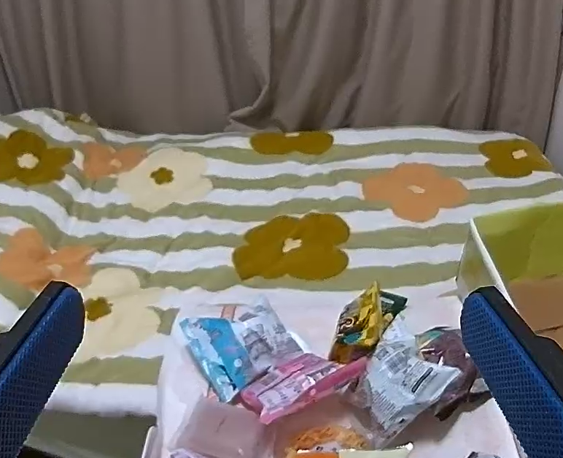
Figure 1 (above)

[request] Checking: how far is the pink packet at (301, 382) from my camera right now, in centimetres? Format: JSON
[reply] {"result_cm": 43.0}
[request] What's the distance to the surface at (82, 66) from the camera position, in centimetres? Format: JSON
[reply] {"result_cm": 157.2}
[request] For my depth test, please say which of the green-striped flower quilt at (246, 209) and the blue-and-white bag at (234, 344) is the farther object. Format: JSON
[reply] {"result": "green-striped flower quilt"}
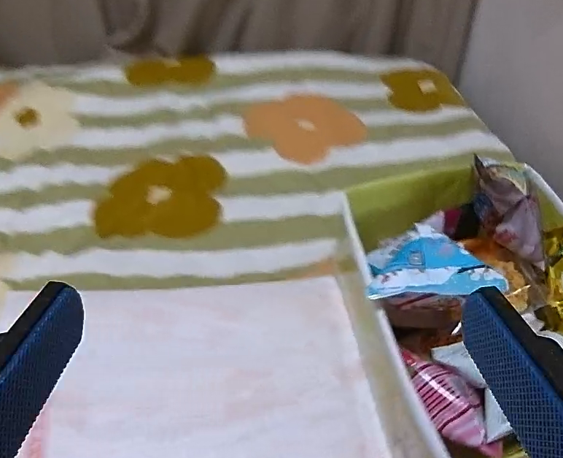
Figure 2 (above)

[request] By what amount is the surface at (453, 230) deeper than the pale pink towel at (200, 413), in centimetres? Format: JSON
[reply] {"result_cm": 6.3}
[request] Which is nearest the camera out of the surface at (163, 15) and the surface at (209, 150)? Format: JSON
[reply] {"result": "surface at (209, 150)"}
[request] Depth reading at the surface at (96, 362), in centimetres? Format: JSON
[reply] {"result_cm": 42.9}
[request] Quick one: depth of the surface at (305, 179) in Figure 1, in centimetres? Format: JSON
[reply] {"result_cm": 127.5}
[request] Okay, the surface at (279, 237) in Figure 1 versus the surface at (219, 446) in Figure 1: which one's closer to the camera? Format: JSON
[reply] {"result": "surface at (219, 446) in Figure 1"}
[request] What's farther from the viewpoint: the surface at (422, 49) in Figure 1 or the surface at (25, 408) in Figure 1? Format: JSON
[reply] {"result": "surface at (422, 49) in Figure 1"}
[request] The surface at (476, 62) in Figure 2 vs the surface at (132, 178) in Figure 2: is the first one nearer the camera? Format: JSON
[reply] {"result": false}
